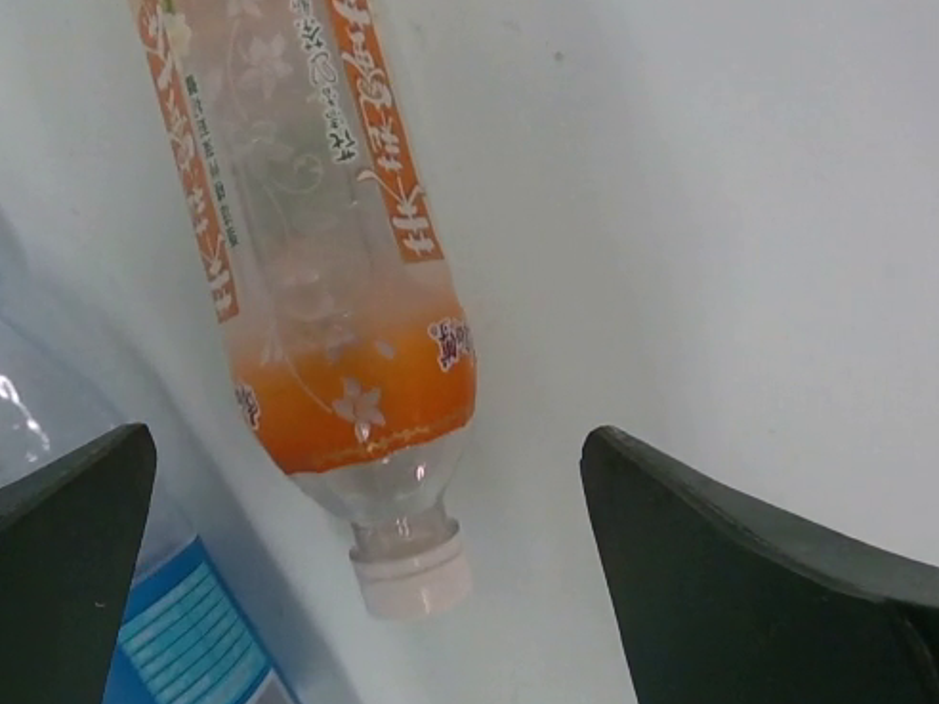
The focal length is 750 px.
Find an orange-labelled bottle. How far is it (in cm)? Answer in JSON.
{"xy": [306, 222], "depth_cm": 17.3}
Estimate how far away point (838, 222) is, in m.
0.222
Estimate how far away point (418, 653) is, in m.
0.234
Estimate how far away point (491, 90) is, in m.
0.227
